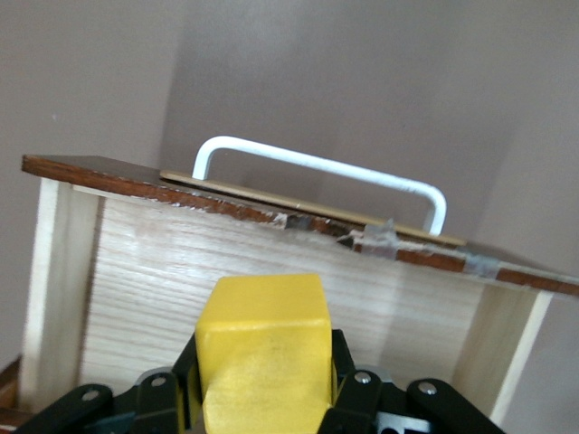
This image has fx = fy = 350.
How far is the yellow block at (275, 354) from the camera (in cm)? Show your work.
True size ≈ 4.9 cm
Edges: (198, 357), (331, 353)
Size in the image = √((331 - 198)² + (357 - 353)²) = 133 px
Distance = focal length × true size / size in the image = 350 × 4.9 / 133 = 12.9 cm
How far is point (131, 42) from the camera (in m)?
0.330
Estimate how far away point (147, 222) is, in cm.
25.5
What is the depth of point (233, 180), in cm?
36.6
